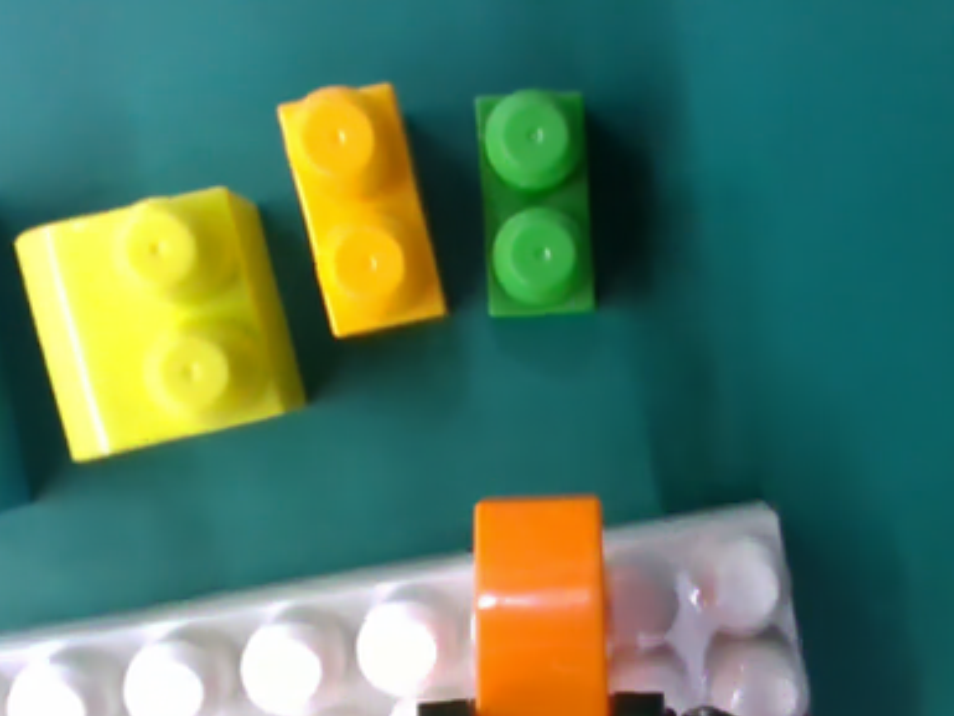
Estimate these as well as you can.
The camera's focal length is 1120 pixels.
length the green block at column 531, row 122 please
[cm] Number only.
=> 6.0
Measure the width of the green block at column 531, row 122 from the image. [cm] Number only.
=> 3.0
What's the range from the camera to the yellow brick at column 144, row 273 in cm? Number only.
=> 28.2
